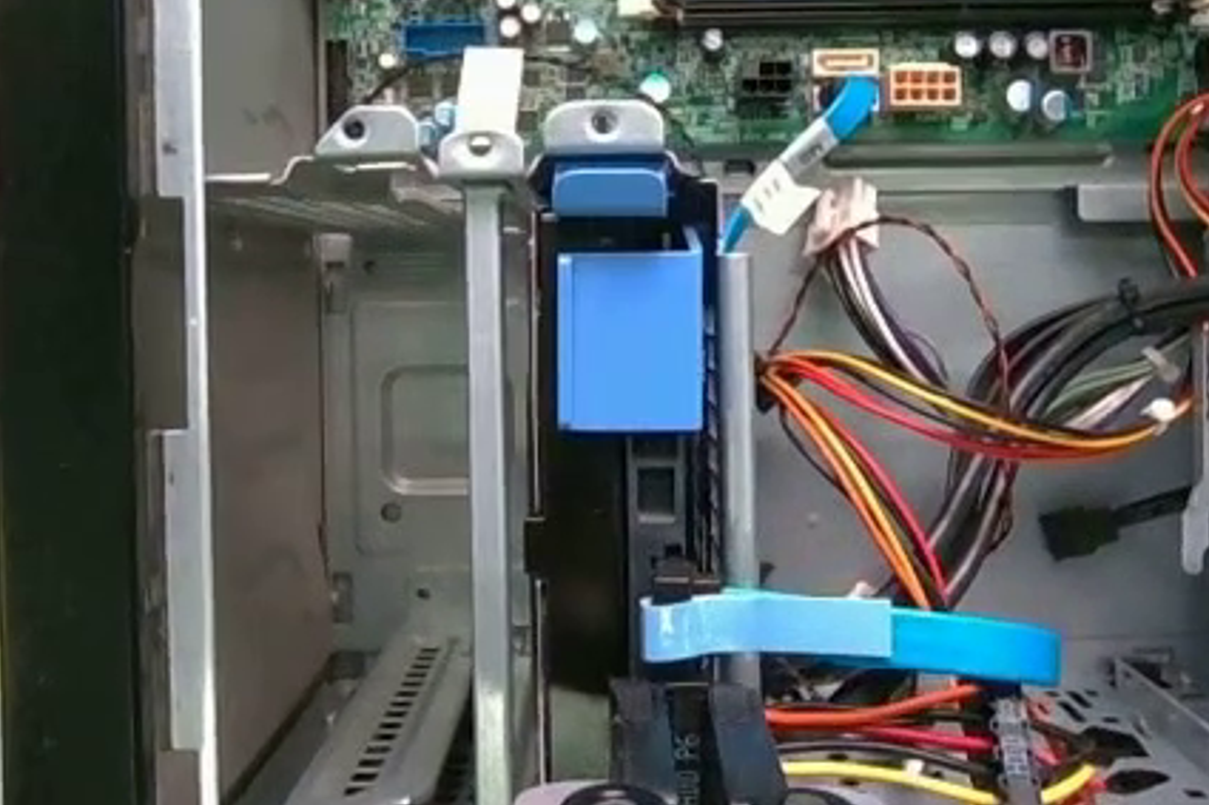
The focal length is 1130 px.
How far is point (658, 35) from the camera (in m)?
0.304
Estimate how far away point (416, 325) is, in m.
0.320
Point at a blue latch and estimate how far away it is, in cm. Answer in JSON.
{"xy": [741, 621], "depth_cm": 15.6}
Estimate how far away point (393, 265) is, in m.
0.320
